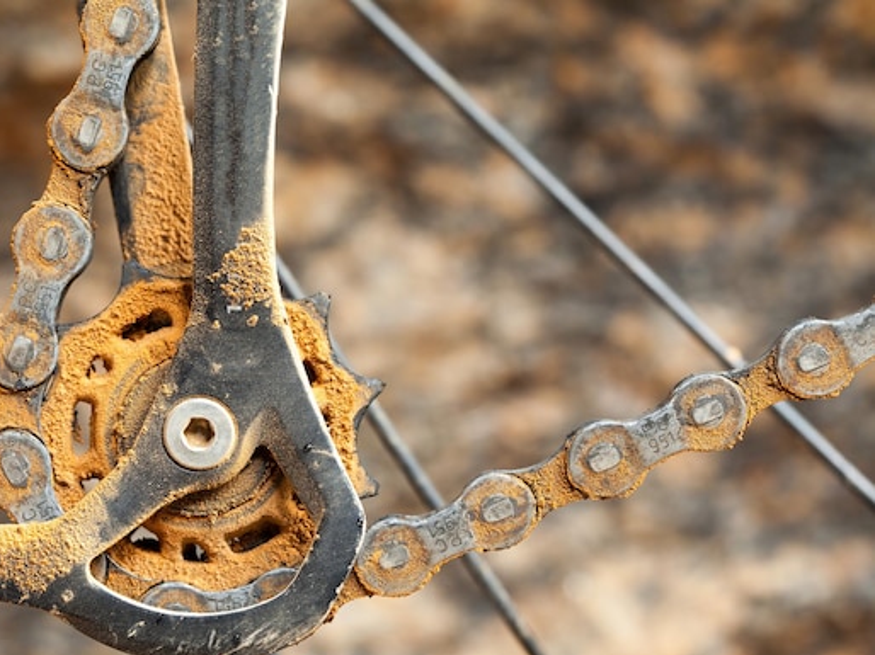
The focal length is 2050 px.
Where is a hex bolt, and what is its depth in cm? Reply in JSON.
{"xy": [200, 432], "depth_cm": 22.2}
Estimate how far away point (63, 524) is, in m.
0.22
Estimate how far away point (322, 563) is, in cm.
21.9
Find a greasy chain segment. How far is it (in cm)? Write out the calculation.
Position in the image: (617, 455)
Endpoints: (356, 572), (872, 332)
Size in pixels = √((872 − 356)² + (572 − 332)²) = 569 px
Actual size ≈ 6.4 cm
Depth = focal length × actual size / size in pixels = 2050 × 6.4 / 569 = 23.1 cm
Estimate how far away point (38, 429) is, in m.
0.23
